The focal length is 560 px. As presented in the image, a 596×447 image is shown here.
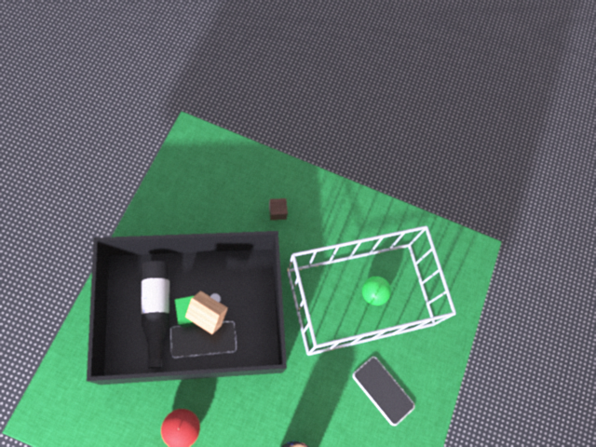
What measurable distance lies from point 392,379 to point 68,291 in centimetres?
124.9

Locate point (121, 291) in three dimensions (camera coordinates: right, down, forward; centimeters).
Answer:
(-40.7, 15.6, 129.5)

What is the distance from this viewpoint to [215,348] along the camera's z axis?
1264mm

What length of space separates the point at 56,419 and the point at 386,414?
0.716 metres

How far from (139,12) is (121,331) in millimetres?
1635

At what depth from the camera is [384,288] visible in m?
1.292

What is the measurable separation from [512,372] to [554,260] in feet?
1.596

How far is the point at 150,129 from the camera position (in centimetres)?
222.0

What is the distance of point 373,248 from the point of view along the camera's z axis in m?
1.335

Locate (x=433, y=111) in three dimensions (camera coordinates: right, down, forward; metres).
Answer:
(0.573, -0.475, 2.373)

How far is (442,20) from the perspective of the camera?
2540mm

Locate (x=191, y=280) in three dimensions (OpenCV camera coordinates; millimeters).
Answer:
(-251, 135, 1318)

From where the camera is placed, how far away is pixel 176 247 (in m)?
1.292

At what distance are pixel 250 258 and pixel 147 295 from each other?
255 millimetres

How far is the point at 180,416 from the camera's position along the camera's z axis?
45.53 inches

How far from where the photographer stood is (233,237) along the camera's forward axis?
1.257m

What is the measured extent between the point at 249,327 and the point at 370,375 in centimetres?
29.8

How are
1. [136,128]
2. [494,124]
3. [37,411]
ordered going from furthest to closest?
1. [494,124]
2. [136,128]
3. [37,411]

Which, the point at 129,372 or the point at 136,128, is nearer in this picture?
the point at 129,372

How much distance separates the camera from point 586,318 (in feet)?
6.991

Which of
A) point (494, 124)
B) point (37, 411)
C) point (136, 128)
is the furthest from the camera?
point (494, 124)

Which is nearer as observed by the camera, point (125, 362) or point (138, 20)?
point (125, 362)
